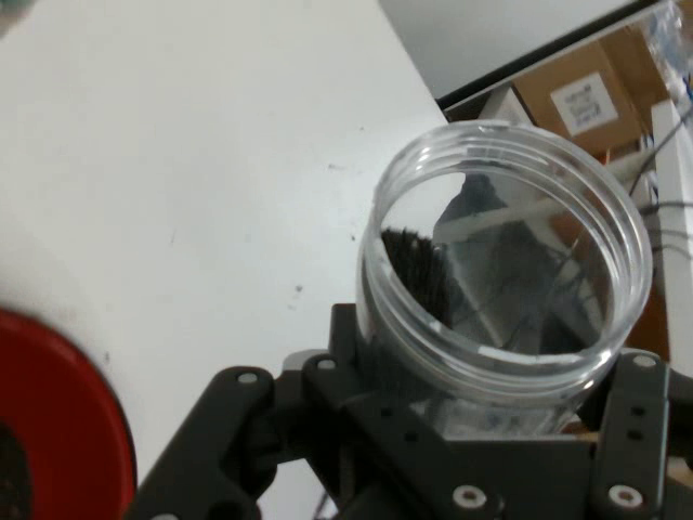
[request] Need depth of the surface at (629,407) from the camera. A rough figure will do.
[reply] Estimated at 12 centimeters.
[request] For the surface at (344,37) and the surface at (211,80), which is farther from the camera?
[reply] The surface at (344,37).
[request] Say the depth of the surface at (667,65). A rough figure will do.
[reply] The surface at (667,65) sits about 122 centimeters away.
[request] I'm trying to figure out if the surface at (232,247) or the surface at (658,76) is closer to the camera. Which?
[reply] The surface at (232,247) is in front.
[request] Using depth, how far is the surface at (629,407) from the surface at (232,247)? A rough figure will do.
[reply] roughly 39 centimeters
[request] Looking at this photo, what's the depth of the surface at (212,405)? A rough figure will do.
[reply] Roughly 13 centimeters.
